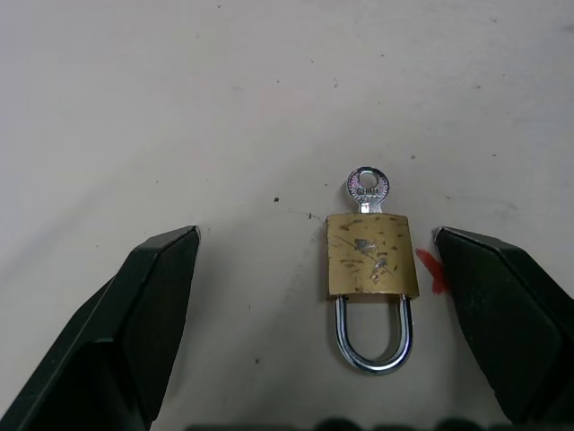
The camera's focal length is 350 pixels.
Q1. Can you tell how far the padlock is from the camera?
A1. Somewhere near 9.1 centimetres.

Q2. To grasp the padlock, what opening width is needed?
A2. Probably around 2.2 centimetres.

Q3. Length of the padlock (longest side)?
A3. close to 5.6 centimetres

